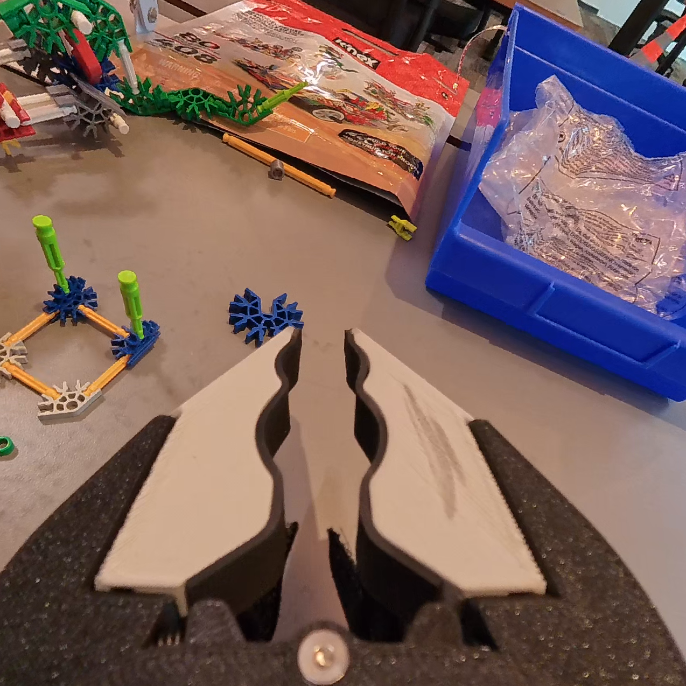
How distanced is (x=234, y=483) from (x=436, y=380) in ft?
0.575

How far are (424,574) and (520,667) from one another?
0.018m

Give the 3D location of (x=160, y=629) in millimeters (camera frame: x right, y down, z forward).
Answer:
(-25, 39, 54)

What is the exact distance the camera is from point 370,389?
10.5cm

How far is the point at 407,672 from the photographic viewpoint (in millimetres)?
47

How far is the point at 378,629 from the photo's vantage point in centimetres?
14.8

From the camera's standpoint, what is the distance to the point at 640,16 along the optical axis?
4.125 m

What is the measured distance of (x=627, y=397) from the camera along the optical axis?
281mm

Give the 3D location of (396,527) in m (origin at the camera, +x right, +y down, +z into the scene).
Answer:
(0.009, 0.031, 0.070)

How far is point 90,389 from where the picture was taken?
0.547ft

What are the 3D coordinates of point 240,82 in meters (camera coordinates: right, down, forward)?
(-0.078, -0.193, 0.343)

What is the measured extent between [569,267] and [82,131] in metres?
0.314

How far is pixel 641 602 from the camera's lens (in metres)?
0.060

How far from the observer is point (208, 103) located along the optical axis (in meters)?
0.305

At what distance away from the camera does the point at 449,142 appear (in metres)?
0.447
